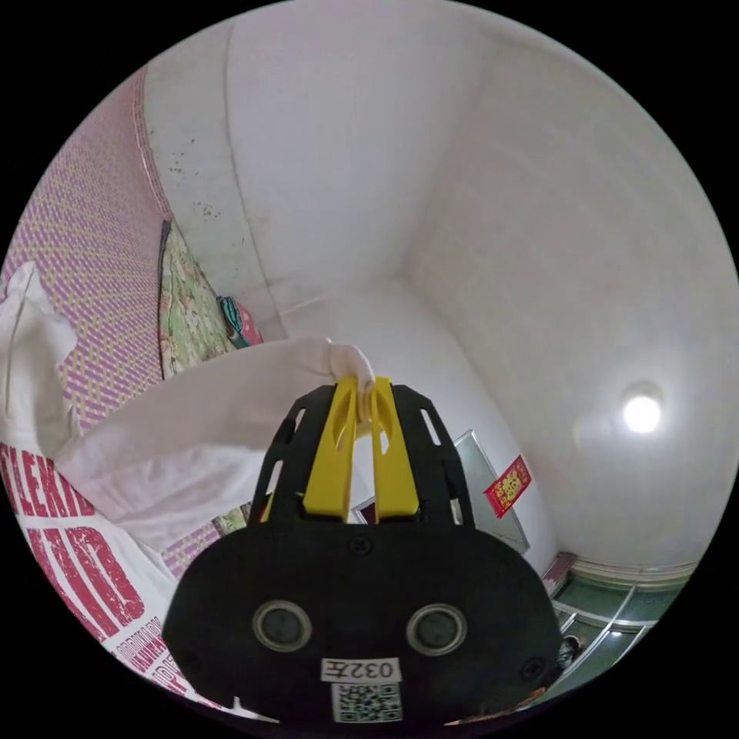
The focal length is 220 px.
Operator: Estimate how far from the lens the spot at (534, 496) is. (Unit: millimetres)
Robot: About 2098 millimetres.
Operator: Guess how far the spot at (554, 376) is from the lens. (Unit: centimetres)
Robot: 156.4 centimetres from the camera.
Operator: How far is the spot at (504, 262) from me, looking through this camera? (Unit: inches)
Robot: I'd say 60.3 inches.
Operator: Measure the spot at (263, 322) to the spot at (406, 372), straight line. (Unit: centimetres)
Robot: ~158.4 centimetres
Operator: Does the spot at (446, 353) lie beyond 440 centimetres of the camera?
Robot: no
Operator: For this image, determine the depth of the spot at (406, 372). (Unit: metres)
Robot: I'd estimate 2.212 metres.
